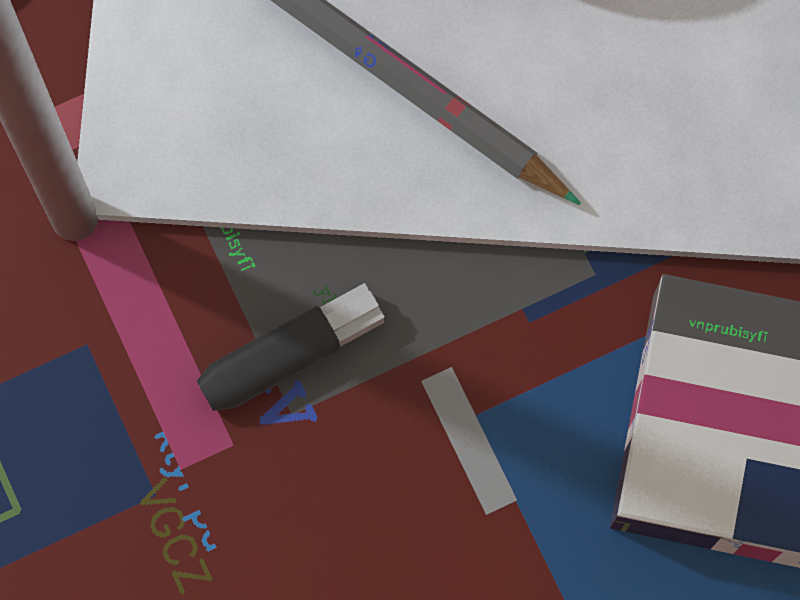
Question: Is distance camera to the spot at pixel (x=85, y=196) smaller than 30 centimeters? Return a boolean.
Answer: False

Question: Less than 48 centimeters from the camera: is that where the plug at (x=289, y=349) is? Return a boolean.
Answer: False

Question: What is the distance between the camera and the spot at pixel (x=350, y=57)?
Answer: 71.1 centimeters.

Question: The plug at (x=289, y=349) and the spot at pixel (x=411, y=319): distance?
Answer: 3.9 centimeters.

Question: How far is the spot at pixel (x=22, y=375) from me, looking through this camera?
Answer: 70.0 centimeters.

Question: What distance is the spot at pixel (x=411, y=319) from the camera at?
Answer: 70.4 centimeters.

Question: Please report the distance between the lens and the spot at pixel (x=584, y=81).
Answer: 71.5 centimeters.

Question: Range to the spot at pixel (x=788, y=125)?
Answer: 71.2 centimeters.

